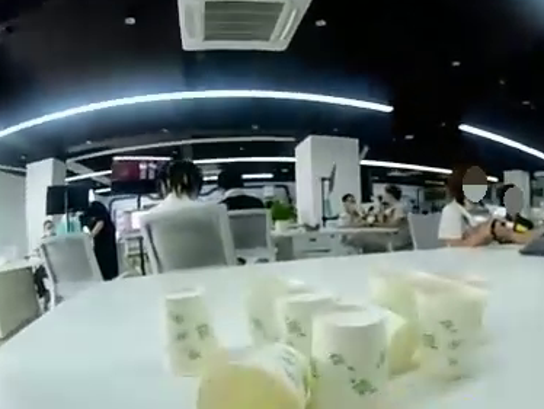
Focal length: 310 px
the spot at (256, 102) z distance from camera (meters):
4.24
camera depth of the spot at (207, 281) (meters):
0.78
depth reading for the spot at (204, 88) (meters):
3.72
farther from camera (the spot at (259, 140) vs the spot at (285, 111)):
spot at (259, 140)
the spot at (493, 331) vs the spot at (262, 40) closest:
spot at (493, 331)
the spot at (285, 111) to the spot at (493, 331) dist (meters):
4.52
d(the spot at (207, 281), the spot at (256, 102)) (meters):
3.83
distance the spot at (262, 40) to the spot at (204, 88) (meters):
1.46
